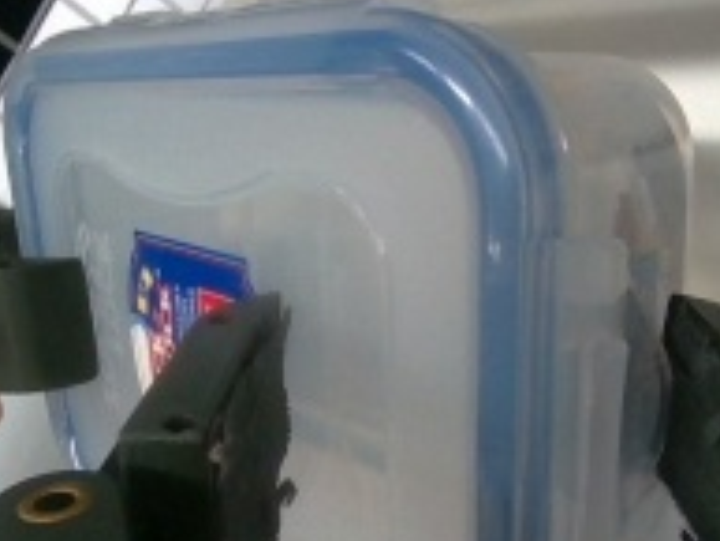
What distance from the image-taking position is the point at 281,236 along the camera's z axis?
0.10 m

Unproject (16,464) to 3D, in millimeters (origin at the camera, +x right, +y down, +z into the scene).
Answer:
(-129, 73, 304)

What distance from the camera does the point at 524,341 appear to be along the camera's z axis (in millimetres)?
73

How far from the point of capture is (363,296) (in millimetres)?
89

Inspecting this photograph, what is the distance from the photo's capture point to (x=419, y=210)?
0.264ft

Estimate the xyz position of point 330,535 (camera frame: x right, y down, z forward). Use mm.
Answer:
(-4, 34, 103)

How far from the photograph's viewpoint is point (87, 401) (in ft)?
0.59

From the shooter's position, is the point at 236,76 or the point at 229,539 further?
the point at 236,76

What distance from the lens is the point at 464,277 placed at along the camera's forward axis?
7.7cm

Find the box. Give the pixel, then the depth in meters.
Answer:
[348, 251], 0.090 meters

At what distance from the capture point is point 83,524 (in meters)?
0.06

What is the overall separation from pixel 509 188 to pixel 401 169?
0.046ft

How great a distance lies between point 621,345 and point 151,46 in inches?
3.36

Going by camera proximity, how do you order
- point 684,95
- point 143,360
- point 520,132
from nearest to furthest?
point 520,132 → point 143,360 → point 684,95

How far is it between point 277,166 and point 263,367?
2.5cm

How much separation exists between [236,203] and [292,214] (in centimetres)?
1.5

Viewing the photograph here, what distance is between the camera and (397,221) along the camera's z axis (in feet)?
0.27

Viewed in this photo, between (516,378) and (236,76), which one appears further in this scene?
(236,76)
